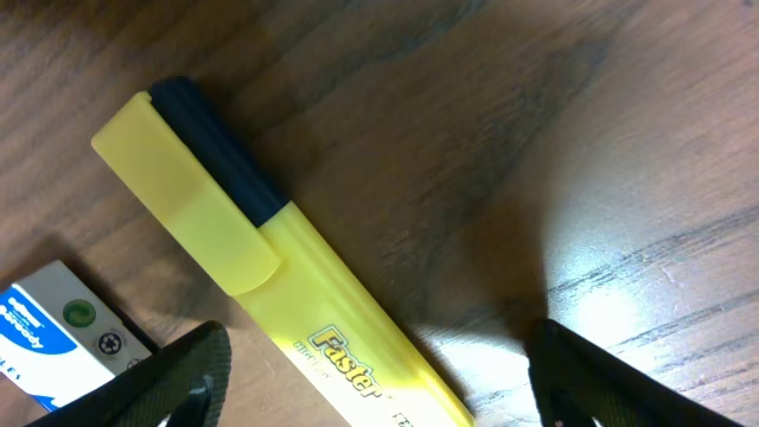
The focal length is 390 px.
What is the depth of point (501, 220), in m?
0.086
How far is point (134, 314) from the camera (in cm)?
10.8
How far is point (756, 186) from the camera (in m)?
0.077
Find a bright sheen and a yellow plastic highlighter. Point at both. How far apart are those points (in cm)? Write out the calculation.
Bright sheen: pixel (599, 301), depth ≈ 9.0 cm
Yellow plastic highlighter: pixel (297, 285), depth ≈ 8.2 cm
Gap in the image plane ≈ 7.0 cm
Depth gap = 9.0 − 8.2 = 0.8 cm
Distance = √(gap in the image plane² + depth gap²) = √(7.0² + 0.8²) = 7.0 cm
